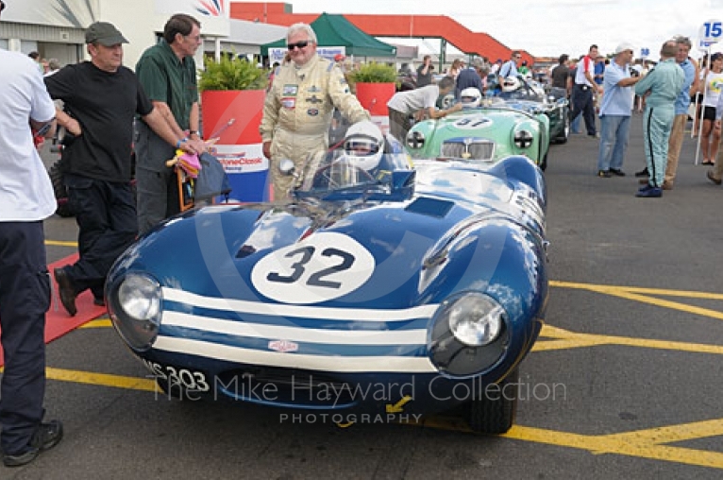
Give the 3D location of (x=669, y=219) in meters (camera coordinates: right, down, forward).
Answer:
(3.43, -0.23, 8.07)

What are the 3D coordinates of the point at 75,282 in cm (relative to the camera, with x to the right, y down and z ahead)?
(-182, 27, 458)

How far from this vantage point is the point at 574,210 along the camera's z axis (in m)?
8.53

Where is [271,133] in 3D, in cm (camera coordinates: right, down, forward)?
(-72, -84, 574)

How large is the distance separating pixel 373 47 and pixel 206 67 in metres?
11.8

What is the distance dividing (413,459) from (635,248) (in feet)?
14.8

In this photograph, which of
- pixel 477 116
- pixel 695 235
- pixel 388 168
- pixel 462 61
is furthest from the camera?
pixel 462 61

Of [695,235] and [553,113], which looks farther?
[553,113]

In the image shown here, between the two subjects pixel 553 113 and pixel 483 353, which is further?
pixel 553 113

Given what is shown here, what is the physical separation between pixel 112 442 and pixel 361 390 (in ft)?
3.97

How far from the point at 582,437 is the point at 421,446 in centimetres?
73

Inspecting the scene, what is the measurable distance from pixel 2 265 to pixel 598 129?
19386 millimetres

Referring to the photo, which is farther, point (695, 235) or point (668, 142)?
point (668, 142)

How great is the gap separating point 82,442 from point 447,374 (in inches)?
64.1

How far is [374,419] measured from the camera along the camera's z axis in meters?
2.82

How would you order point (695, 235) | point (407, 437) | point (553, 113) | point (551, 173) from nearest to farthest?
point (407, 437)
point (695, 235)
point (551, 173)
point (553, 113)

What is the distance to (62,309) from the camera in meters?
4.81

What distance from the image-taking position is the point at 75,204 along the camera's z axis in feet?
14.7

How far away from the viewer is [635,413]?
3.42 m

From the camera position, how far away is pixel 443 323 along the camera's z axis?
260cm

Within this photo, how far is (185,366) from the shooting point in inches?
107

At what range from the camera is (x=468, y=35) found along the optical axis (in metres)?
50.2

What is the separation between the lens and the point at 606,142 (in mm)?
10851
